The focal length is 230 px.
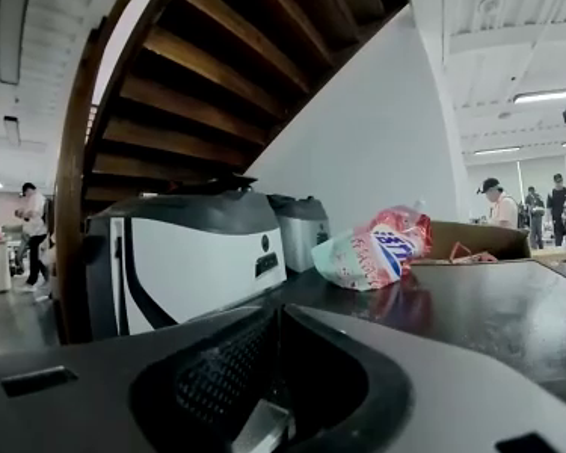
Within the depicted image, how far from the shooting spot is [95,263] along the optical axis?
0.679 metres

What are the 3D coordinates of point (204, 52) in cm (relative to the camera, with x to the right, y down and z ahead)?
(-46.0, -99.4, 104.3)

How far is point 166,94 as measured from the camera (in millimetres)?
1125

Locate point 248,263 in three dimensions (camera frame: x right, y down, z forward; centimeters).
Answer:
(-9.8, 10.6, 65.1)

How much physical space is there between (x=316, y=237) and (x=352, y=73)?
133.3cm

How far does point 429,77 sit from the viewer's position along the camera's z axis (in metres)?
1.291

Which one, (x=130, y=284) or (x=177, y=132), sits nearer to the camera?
(x=130, y=284)

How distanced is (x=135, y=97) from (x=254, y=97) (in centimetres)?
80.0

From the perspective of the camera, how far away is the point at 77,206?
119.4 cm

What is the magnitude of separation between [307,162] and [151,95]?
4.076 feet

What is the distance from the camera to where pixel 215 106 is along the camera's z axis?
143.2 centimetres

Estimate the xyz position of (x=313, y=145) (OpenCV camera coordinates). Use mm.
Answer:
(250, -653, 1770)

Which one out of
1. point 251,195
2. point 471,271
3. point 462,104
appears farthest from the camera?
point 462,104

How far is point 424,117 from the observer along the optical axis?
1.356 m

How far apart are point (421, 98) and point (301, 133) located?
0.988 meters

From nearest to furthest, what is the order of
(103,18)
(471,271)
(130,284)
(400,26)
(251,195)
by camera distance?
(471,271) → (130,284) → (251,195) → (103,18) → (400,26)

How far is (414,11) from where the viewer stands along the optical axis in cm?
113.7

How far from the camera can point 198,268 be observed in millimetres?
555

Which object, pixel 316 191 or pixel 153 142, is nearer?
pixel 153 142

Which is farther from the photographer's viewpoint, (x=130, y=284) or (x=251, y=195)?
(x=251, y=195)

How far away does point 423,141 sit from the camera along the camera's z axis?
138.9 cm

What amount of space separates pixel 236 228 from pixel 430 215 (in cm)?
140.7

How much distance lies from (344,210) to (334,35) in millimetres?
1359
